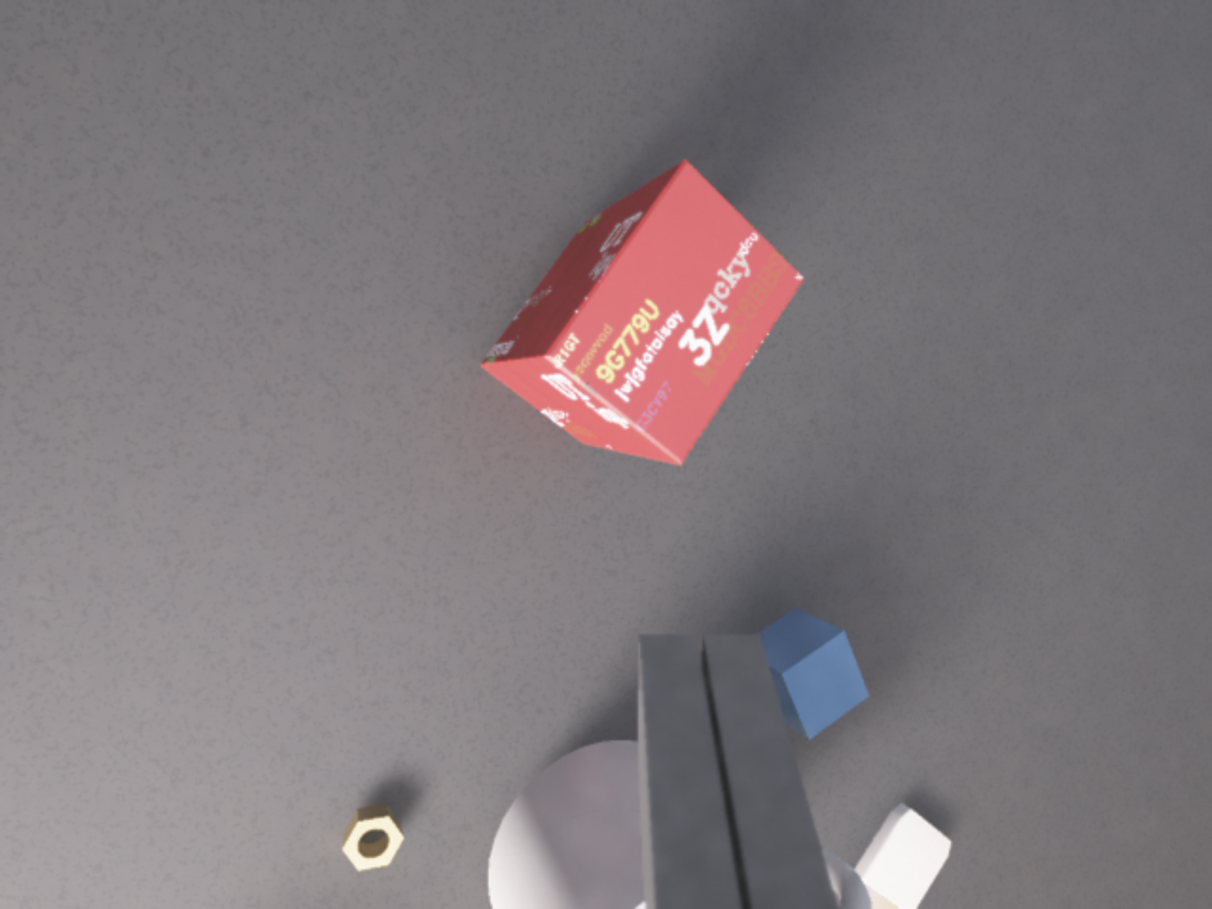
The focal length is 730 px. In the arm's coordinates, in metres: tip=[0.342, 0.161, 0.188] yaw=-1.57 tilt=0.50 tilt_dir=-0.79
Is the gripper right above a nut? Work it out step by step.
Nut: pixel (377, 849)
Spot straight below the gripper: (462, 499)
Offset right in the image ~ -0.032 m
Offset up in the image ~ -0.113 m
Image right, in the arm's axes = (cos(yaw), sin(yaw)) = (cos(-1.57), sin(-1.57)) = (0.001, -1.000)
Image up, in the arm's axes = (-sin(yaw), cos(yaw)) = (1.000, 0.001)
Move = offset right * image right + offset up * image up = -0.032 * (0.001, -1.000) + (-0.113) * (1.000, 0.001) = (-0.113, 0.032) m
Goal = tip + move = (0.342, 0.161) + (-0.113, 0.032) = (0.229, 0.193) m
Distance to move = sqrt((-0.113)**2 + 0.032**2) = 0.117 m
Lined up (within 0.02 m)? 0.117 >= 0.02, so no
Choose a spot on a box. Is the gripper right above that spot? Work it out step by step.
Box: pixel (646, 319)
Spot straight below the gripper: (462, 499)
Offset right in the image ~ 0.033 m
Offset up in the image ~ 0.054 m
Image right, in the arm's axes = (cos(yaw), sin(yaw)) = (cos(-1.57), sin(-1.57)) = (0.001, -1.000)
Image up, in the arm's axes = (-sin(yaw), cos(yaw)) = (1.000, 0.001)
Move = offset right * image right + offset up * image up = 0.033 * (0.001, -1.000) + 0.054 * (1.000, 0.001) = (0.054, -0.033) m
Goal = tip + move = (0.342, 0.161) + (0.054, -0.033) = (0.396, 0.128) m
Distance to move = sqrt(0.054**2 + (-0.033)**2) = 0.063 m
Lined up (within 0.02 m)? 0.063 >= 0.02, so no
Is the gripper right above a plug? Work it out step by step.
Plug: pixel (902, 860)
Spot straight below the gripper: (462, 499)
Offset right in the image ~ 0.186 m
Offset up in the image ~ -0.172 m
Image right, in the arm's axes = (cos(yaw), sin(yaw)) = (cos(-1.57), sin(-1.57)) = (0.001, -1.000)
Image up, in the arm's axes = (-sin(yaw), cos(yaw)) = (1.000, 0.001)
Move = offset right * image right + offset up * image up = 0.186 * (0.001, -1.000) + (-0.172) * (1.000, 0.001) = (-0.172, -0.186) m
Goal = tip + move = (0.342, 0.161) + (-0.172, -0.186) = (0.170, -0.025) m
Distance to move = sqrt((-0.172)**2 + (-0.186)**2) = 0.253 m
Lined up (within 0.02 m)? 0.253 >= 0.02, so no
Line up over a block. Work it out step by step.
Block: pixel (811, 671)
Spot straight below the gripper: (462, 499)
Offset right in the image ~ 0.119 m
Offset up in the image ~ -0.067 m
Image right, in the arm's axes = (cos(yaw), sin(yaw)) = (cos(-1.57), sin(-1.57)) = (0.001, -1.000)
Image up, in the arm's axes = (-sin(yaw), cos(yaw)) = (1.000, 0.001)
Move = offset right * image right + offset up * image up = 0.119 * (0.001, -1.000) + (-0.067) * (1.000, 0.001) = (-0.067, -0.119) m
Goal = tip + move = (0.342, 0.161) + (-0.067, -0.119) = (0.275, 0.042) m
Distance to move = sqrt((-0.067)**2 + (-0.119)**2) = 0.137 m
Lined up before moving (within 0.02 m)? 0.137 >= 0.02, so no
